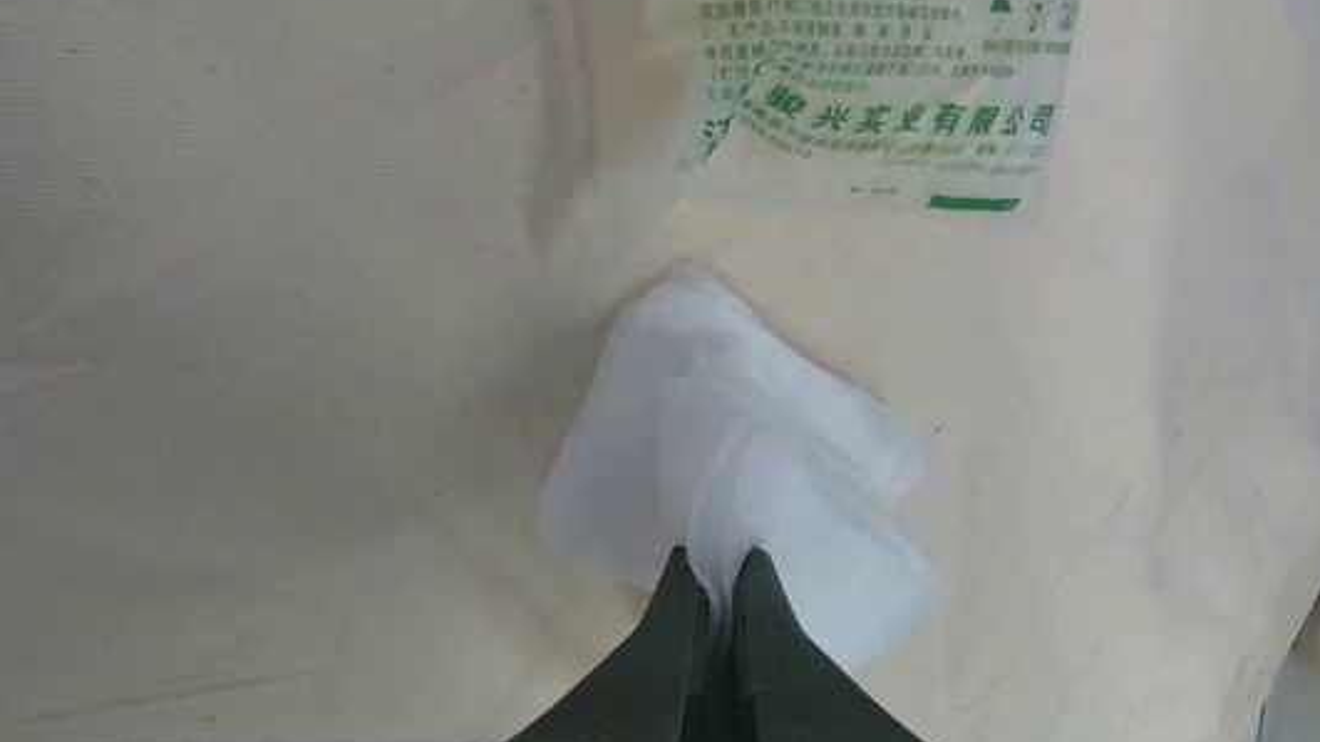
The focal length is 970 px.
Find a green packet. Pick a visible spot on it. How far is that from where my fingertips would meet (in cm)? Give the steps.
Where the fingertips would meet: pixel (721, 577), depth ≈ 14.9 cm
Green packet: pixel (877, 16), depth ≈ 12.6 cm
Ahead = object depth − fingertip depth = 12.6 − 14.9 = -2.3 cm
Right of the fingertips ≈ 2.1 cm
Down from the fingertips ≈ -7.6 cm
Distance = √(ahead² + right² + down²) = √((-2.3)² + 2.1² + (-7.6)²) = 8.2 cm
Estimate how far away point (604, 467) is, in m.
0.160
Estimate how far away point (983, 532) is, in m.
0.231
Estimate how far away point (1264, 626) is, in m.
0.339
